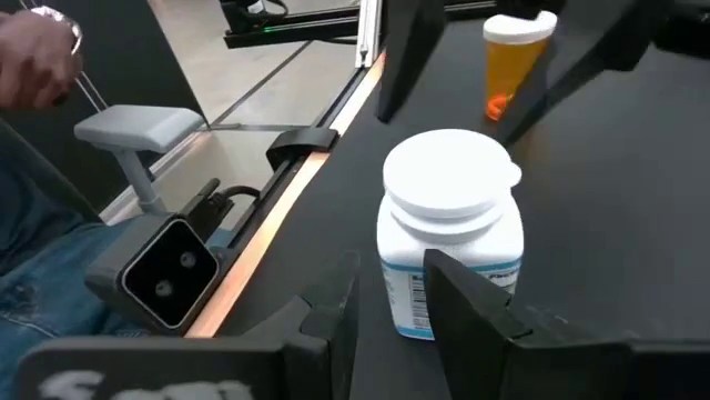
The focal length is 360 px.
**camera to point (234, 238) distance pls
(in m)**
Roughly 0.233 metres.

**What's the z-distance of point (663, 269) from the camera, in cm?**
Maybe 16.1 centimetres.

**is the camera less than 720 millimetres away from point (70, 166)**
No.

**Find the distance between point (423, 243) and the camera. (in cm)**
It's roughly 11.4 centimetres from the lens.

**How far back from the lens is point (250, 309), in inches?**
Its depth is about 7.5 inches.

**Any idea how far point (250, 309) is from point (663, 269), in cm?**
About 19.9 centimetres apart.

